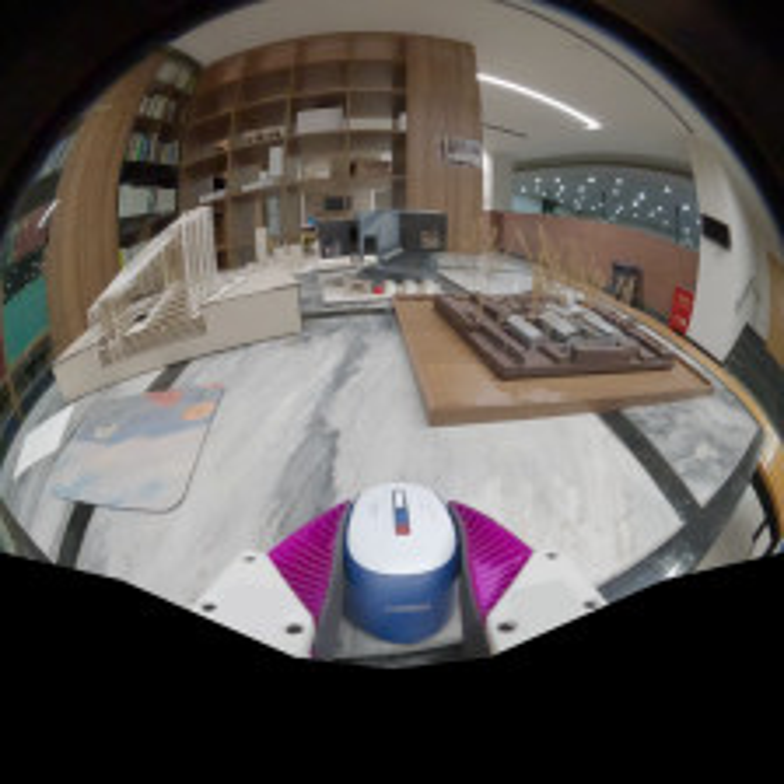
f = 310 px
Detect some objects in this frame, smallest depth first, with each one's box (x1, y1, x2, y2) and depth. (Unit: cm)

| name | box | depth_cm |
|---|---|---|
| wooden board | [396, 298, 714, 427] | 33.8 |
| brown architectural model | [434, 217, 676, 382] | 41.5 |
| white architectural model | [88, 206, 220, 364] | 44.3 |
| computer monitor | [357, 210, 448, 280] | 63.7 |
| computer monitor | [318, 220, 357, 259] | 68.7 |

